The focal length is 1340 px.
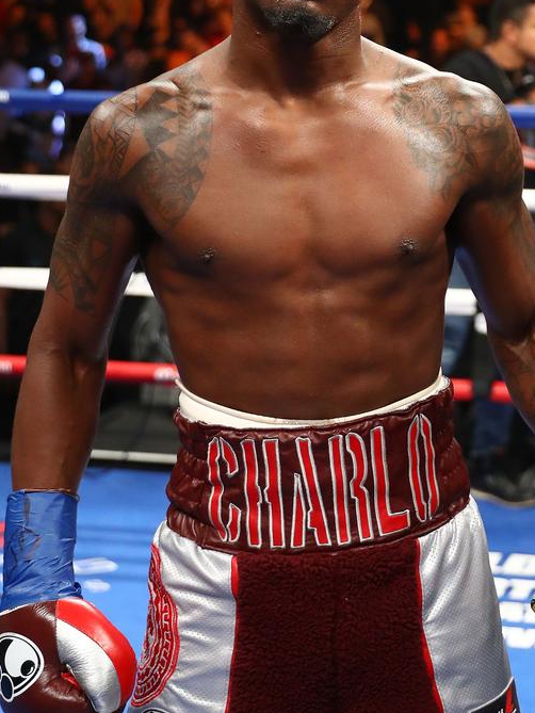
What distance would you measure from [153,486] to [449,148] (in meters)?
2.53

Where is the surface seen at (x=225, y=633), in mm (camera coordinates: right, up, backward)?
(-44, -289, -1427)

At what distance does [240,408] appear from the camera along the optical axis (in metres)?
1.45

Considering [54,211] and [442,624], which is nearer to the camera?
[442,624]

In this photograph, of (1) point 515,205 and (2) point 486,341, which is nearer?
(1) point 515,205

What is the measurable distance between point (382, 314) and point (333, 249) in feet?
0.29

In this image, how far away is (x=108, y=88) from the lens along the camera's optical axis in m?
6.56

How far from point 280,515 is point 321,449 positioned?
0.27 ft

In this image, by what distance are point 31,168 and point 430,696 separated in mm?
4094

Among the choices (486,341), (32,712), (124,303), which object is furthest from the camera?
(124,303)

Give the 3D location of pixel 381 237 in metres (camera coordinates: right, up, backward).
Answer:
(0.12, 0.13, -1.42)

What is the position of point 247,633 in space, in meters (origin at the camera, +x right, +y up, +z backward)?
(-0.02, -0.29, -1.42)

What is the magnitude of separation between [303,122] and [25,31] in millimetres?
6191

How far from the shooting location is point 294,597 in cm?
141

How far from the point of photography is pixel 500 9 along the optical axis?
4052 mm

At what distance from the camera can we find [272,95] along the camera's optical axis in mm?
1468

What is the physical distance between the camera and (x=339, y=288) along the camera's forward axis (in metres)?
1.42

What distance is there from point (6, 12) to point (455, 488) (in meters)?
6.71

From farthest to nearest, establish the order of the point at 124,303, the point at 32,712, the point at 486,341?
the point at 124,303 > the point at 486,341 > the point at 32,712

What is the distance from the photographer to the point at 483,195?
148 cm

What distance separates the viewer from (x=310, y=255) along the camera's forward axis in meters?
1.42

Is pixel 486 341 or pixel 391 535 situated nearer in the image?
pixel 391 535

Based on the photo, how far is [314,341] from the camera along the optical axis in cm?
142
